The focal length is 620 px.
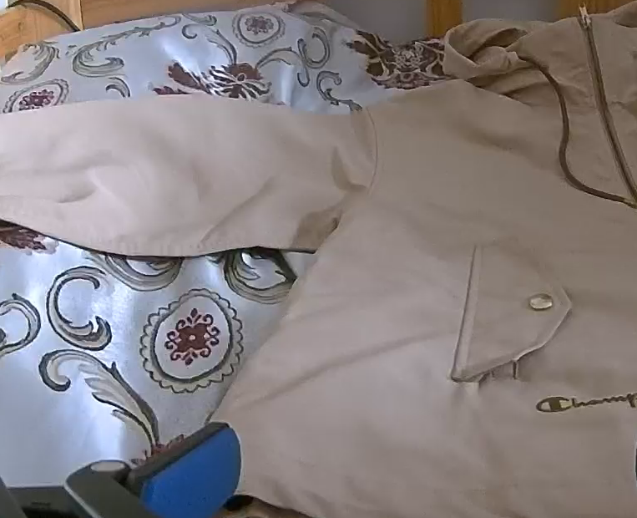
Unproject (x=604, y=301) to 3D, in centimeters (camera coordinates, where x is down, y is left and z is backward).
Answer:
(2.7, -18.3, -37.0)

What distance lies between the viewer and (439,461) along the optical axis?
0.875 ft

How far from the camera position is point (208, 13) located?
71.2cm

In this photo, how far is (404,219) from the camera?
1.537 feet

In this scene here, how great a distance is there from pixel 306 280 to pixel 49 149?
10.37 inches

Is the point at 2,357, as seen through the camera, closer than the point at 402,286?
Yes

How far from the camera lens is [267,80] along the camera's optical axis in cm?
64.9

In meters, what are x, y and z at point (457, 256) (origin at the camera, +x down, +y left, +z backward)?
(-0.002, -0.097, -0.430)

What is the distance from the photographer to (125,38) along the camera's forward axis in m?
0.63

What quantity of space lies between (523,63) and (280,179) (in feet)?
0.93

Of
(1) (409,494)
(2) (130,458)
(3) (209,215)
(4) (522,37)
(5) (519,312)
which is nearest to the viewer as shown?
(1) (409,494)

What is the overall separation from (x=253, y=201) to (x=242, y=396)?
9.13 inches

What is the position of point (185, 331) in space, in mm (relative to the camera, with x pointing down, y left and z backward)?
(44, 83, -377)

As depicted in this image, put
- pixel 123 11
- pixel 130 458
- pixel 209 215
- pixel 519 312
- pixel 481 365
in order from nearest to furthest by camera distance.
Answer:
pixel 130 458
pixel 481 365
pixel 519 312
pixel 209 215
pixel 123 11

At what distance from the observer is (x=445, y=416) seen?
29.5 cm

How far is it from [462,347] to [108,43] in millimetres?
504

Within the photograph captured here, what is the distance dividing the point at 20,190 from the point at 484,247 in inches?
13.62

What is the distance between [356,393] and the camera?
12.00 inches

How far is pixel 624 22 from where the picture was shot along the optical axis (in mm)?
639

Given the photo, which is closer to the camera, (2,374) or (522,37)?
(2,374)

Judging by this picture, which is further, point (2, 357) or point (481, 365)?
point (481, 365)

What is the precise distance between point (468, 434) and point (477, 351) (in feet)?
0.22

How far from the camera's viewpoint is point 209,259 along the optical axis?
1.452ft
